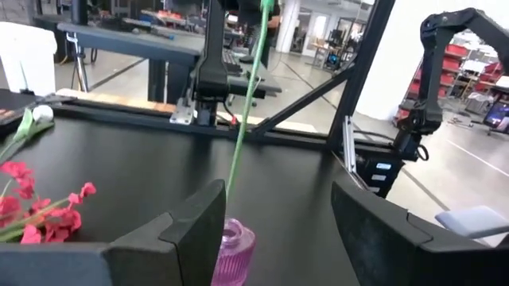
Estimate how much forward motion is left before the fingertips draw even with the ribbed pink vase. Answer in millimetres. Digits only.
119
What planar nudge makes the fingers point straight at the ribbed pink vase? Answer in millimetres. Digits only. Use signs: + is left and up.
31, -130
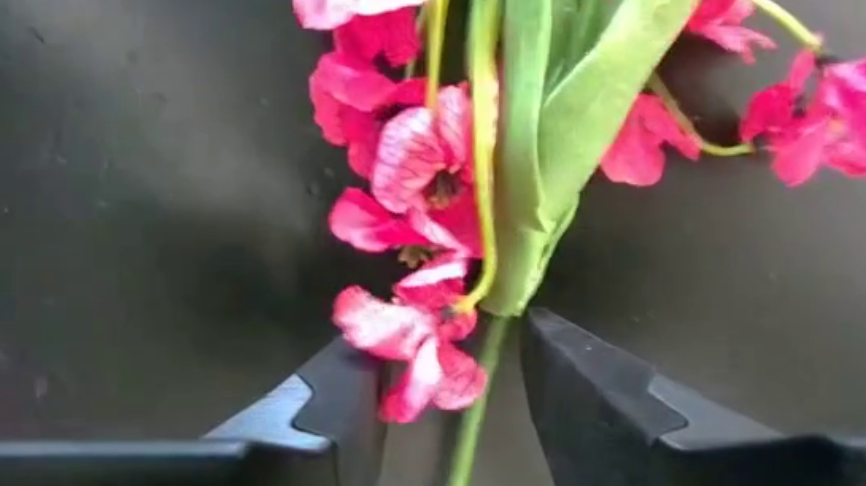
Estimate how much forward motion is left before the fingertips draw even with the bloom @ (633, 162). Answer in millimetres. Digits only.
17
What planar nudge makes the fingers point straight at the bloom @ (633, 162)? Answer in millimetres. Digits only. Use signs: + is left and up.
-36, 34
